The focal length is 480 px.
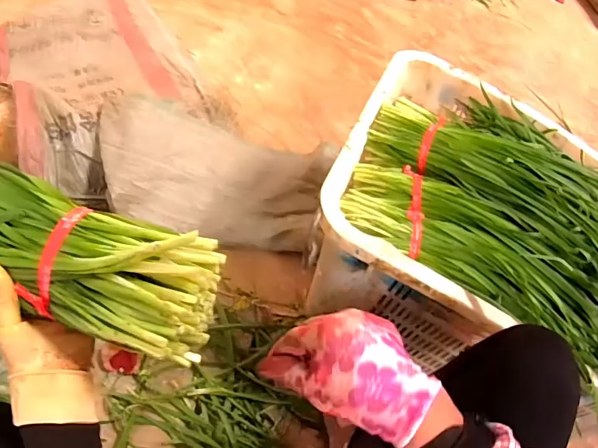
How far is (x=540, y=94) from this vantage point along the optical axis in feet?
5.026

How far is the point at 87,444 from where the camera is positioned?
328mm

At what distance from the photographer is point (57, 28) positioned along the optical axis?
117.7 cm

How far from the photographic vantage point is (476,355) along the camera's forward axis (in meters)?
0.462

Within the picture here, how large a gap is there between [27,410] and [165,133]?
0.724 metres

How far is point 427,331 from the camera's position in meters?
0.668

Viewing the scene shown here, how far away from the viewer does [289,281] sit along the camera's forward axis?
90.2 centimetres

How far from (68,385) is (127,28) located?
1.231 metres

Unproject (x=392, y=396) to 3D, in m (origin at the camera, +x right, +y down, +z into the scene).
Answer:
(0.065, 0.112, 0.302)

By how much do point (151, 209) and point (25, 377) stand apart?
0.628 metres

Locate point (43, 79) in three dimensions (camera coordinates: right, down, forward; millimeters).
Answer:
(-658, -415, 1118)

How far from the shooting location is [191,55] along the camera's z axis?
1201 millimetres

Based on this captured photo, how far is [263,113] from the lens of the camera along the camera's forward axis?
120.2 cm

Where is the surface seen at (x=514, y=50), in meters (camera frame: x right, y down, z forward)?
(0.868, -0.705, 1.686)

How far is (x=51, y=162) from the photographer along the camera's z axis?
0.897 meters
